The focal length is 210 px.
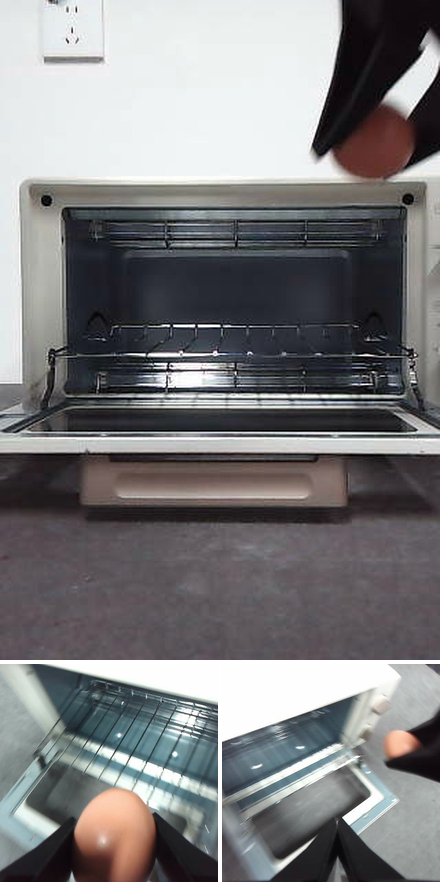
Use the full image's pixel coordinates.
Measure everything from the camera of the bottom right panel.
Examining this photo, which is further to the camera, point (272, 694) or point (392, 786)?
point (392, 786)

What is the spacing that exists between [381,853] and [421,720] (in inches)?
17.78

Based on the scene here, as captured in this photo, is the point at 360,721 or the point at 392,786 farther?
the point at 392,786

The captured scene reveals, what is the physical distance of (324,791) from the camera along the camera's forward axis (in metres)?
0.440

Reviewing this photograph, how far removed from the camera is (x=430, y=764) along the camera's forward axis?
0.222 m

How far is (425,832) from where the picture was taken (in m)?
0.440

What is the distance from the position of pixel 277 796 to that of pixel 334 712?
0.668 feet

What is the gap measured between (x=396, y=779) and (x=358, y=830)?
19.6 centimetres

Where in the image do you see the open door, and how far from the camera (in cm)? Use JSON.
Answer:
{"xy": [371, 809], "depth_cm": 39.6}

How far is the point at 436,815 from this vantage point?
0.469m

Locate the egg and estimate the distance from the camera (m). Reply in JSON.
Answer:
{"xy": [401, 744], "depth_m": 0.241}

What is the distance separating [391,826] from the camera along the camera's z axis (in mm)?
432

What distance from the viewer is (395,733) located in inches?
9.85

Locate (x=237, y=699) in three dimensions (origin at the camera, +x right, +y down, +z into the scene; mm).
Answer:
(-107, -84, 241)

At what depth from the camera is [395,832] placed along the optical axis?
426 mm

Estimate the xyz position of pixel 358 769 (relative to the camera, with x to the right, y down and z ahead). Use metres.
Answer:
(0.066, -0.008, 0.489)

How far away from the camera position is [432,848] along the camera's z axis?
0.424 metres

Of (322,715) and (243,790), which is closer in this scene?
(243,790)

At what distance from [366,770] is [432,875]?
9.92 inches
